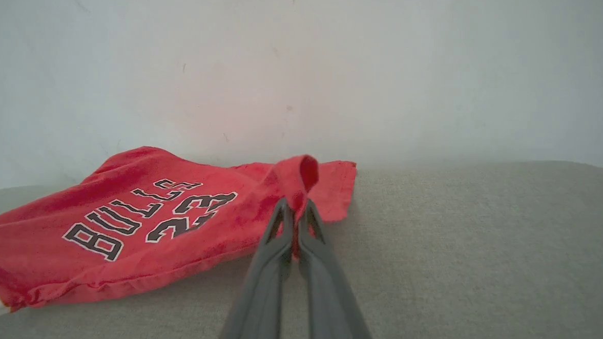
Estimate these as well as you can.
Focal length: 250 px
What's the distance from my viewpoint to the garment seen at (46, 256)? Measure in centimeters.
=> About 21.8 cm.
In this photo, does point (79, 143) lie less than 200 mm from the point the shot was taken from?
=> No
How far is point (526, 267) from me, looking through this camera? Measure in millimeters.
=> Maybe 206 mm.
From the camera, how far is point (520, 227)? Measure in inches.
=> Looks like 9.5 in.
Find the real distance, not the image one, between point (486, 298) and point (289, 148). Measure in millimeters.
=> My estimate is 349 mm.
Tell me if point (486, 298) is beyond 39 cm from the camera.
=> No
